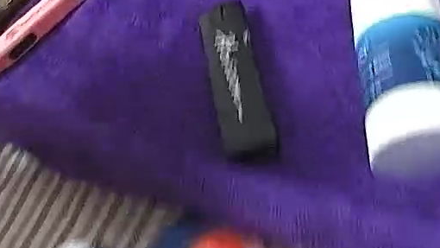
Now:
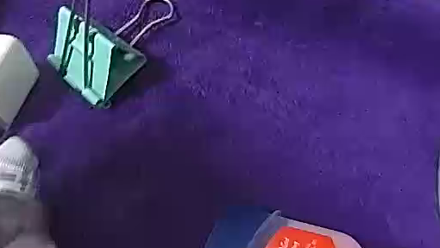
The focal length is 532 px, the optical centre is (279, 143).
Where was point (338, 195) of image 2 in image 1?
out of view
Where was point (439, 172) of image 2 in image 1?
out of view
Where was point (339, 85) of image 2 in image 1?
out of view
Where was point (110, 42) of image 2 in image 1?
out of view
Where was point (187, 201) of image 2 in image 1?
out of view
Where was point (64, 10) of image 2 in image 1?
out of view
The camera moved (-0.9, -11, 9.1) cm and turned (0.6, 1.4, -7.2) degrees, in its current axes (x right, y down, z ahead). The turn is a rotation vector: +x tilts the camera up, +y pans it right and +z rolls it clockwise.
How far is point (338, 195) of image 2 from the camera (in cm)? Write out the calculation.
Match in image 1: out of view, so can't triangulate
Depth ≈ 17.1 cm
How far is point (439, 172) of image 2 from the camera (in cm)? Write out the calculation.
Match in image 1: out of view, so can't triangulate
Depth ≈ 16.8 cm
